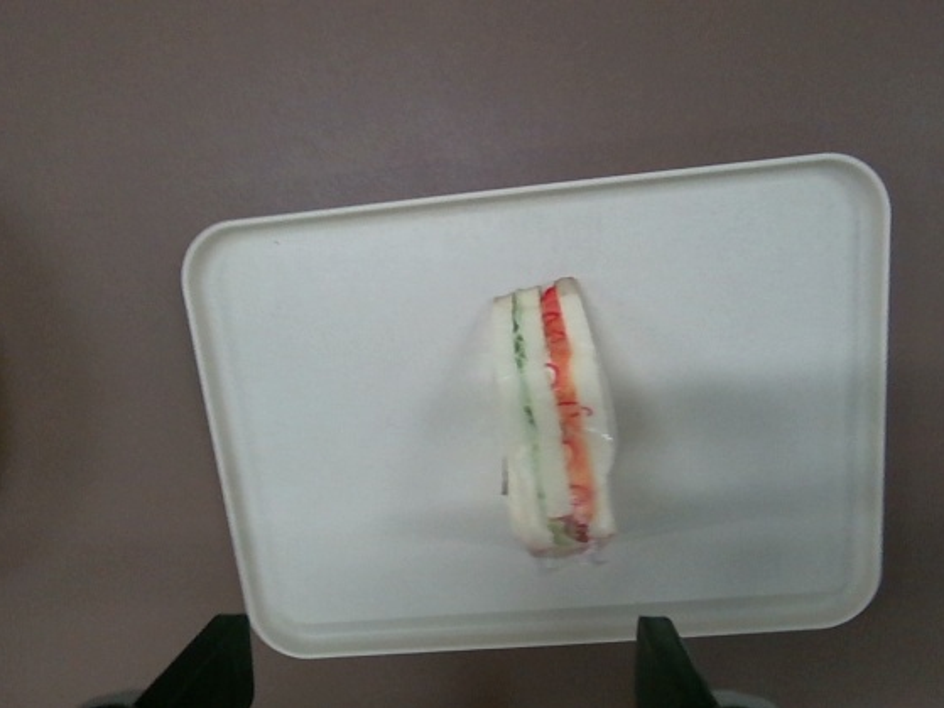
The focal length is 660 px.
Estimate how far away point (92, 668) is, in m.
0.436
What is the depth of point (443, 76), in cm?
34.0
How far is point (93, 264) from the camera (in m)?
0.374
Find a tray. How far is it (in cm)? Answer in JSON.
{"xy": [735, 279], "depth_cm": 35.2}
